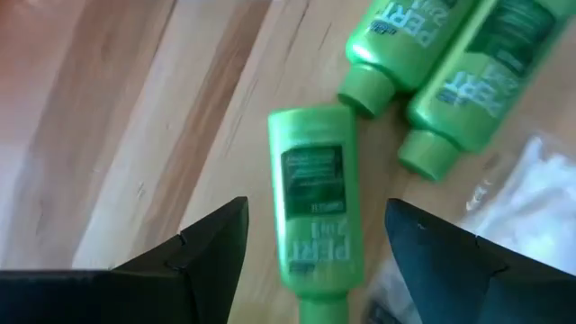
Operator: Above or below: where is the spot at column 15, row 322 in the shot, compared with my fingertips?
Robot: below
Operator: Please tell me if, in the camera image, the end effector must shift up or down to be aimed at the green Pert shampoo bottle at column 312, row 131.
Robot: up
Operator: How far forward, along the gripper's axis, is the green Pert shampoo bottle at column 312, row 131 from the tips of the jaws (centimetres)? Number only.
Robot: 2.7
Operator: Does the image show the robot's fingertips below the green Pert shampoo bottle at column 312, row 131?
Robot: yes
